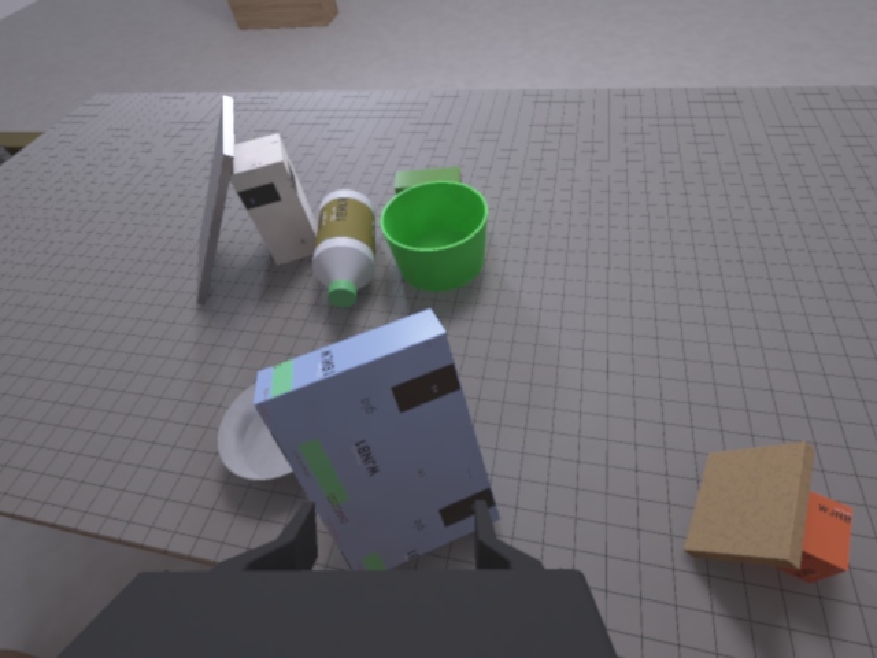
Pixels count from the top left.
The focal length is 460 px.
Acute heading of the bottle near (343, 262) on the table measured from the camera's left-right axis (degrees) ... 86
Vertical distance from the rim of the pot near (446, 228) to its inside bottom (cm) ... 6.6
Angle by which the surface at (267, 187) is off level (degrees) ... 90
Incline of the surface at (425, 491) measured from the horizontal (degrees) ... 67
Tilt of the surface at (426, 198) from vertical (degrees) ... 5
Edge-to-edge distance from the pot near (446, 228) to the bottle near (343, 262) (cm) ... 1.8
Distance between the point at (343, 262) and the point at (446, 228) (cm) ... 15.5
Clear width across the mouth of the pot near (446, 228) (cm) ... 11.3
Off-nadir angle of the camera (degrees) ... 38
